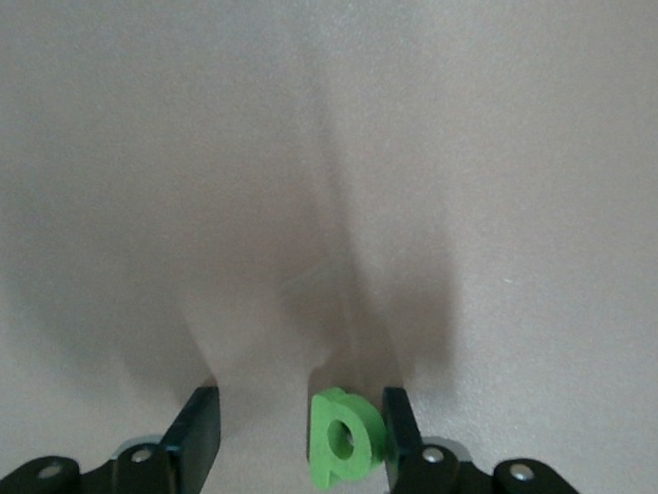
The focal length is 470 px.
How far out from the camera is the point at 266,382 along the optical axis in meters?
0.150

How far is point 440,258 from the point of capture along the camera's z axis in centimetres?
14.3

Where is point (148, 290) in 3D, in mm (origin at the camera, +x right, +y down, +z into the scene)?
(-56, 13, 146)

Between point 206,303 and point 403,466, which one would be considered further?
point 206,303

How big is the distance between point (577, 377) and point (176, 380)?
0.127 metres

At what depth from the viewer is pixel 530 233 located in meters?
0.141

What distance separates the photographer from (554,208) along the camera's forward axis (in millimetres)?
140

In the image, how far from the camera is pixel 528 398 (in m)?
0.149

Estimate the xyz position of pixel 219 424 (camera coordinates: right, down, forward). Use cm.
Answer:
(-3.6, 5.9, 15.5)

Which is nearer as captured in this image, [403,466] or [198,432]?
[403,466]

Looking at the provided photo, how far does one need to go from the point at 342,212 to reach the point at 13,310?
0.108m

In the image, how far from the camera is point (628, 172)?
138 millimetres

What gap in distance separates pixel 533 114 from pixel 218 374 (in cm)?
12.4

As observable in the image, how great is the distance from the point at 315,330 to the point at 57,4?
4.73 inches

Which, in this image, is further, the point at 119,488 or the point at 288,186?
the point at 288,186

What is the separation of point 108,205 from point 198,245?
0.030 m

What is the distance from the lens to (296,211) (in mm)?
141

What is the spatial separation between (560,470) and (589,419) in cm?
2.0

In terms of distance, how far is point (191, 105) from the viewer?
0.137 metres

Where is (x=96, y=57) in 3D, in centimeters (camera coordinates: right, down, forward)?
(-6.7, -5.5, 13.5)

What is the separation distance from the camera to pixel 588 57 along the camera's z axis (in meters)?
0.134
